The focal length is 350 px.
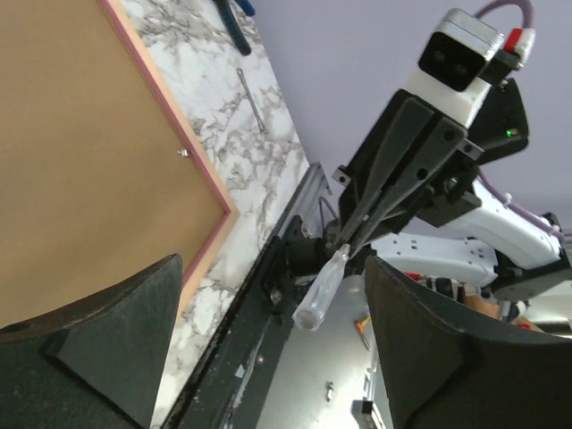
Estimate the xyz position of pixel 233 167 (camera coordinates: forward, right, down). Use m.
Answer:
(0.517, -0.082, -0.076)

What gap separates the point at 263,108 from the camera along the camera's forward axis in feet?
2.090

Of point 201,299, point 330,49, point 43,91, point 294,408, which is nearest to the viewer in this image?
point 43,91

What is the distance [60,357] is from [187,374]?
33.4 cm

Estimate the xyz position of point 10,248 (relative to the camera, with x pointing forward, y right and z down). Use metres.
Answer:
(0.233, -0.188, 0.020)

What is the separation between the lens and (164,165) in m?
0.374

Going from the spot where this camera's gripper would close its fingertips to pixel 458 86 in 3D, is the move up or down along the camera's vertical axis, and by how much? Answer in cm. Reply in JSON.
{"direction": "up", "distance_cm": 11.4}

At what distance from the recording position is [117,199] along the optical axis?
31.6 centimetres

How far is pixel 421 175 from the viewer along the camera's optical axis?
0.258 metres

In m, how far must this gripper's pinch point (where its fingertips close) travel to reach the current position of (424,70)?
0.199

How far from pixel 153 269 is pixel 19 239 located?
0.180 metres

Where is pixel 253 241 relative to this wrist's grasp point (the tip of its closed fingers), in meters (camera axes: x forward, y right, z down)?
(0.380, -0.047, 0.016)

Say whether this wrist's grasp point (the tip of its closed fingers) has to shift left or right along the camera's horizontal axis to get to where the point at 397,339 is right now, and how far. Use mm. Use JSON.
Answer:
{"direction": "right", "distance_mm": 39}

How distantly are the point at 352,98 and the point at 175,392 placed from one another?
2.022 feet

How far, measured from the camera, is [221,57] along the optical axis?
0.535m

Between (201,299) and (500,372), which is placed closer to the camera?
(500,372)

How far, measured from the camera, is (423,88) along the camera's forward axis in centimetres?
25.9

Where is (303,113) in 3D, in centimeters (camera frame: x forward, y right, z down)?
(76.7, 3.1, -23.0)

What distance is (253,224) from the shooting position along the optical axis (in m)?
0.537

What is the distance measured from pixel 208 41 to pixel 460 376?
21.80 inches

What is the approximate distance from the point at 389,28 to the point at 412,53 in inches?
2.48

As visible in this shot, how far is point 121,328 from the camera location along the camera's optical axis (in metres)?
0.093

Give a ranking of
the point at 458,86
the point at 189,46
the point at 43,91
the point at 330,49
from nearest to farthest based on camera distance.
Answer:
the point at 458,86 → the point at 43,91 → the point at 189,46 → the point at 330,49

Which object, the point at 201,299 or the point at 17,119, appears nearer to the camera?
the point at 17,119

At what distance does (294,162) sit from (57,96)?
0.488 meters

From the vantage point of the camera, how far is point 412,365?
0.091 meters

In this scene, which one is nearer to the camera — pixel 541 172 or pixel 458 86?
pixel 458 86
